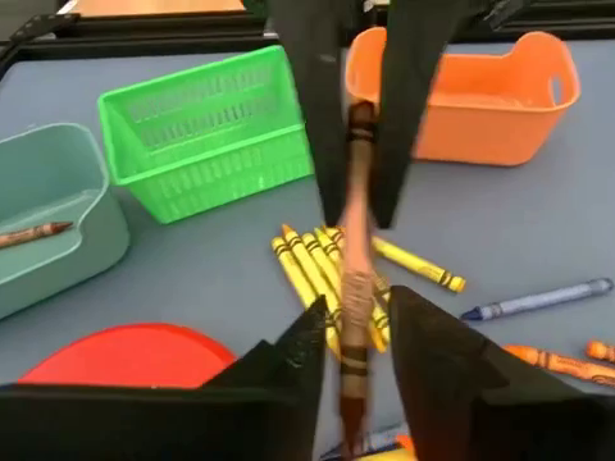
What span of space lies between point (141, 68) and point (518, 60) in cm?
36.7

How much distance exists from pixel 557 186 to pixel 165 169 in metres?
0.270

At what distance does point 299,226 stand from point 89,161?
15.9 centimetres

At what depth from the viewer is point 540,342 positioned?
224mm

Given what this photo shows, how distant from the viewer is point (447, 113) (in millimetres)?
281

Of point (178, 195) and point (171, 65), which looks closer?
point (178, 195)

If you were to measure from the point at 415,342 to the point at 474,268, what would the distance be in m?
0.196

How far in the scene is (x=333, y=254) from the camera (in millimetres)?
263

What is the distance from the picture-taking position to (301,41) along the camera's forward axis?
0.099 m

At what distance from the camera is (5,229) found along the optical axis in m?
0.303

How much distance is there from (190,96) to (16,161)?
0.134m

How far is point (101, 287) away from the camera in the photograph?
0.882 ft

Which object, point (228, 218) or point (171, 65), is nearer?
point (228, 218)

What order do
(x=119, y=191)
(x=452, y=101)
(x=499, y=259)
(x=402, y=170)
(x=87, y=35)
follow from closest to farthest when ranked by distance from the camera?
(x=402, y=170)
(x=499, y=259)
(x=119, y=191)
(x=452, y=101)
(x=87, y=35)

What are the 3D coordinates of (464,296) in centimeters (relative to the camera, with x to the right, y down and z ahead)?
(9.3, 3.9, 24.6)

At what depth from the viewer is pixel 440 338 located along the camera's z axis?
7.5 cm

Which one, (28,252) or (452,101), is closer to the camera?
(28,252)

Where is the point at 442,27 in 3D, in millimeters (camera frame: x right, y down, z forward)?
(31, -47, 95)

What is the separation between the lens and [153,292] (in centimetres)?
26.3

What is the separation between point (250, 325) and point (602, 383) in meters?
0.188

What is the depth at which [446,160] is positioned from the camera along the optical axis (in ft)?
1.052

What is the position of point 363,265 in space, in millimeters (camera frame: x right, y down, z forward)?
(14, 9, 102)

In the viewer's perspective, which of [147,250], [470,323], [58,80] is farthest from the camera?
[58,80]
